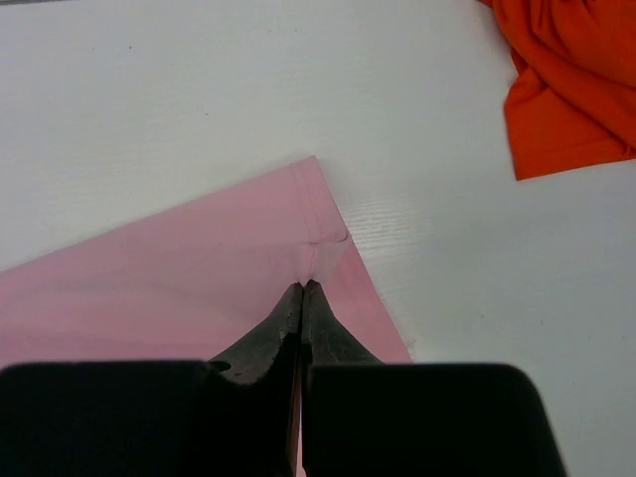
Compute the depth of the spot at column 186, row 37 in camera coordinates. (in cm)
27.2 cm
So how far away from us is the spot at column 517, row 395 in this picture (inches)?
1.2 in
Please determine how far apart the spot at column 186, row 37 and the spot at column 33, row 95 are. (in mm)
110 mm
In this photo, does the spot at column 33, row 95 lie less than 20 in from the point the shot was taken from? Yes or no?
yes
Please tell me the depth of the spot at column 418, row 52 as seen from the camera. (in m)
0.290 m
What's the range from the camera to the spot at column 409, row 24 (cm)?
29.0 cm
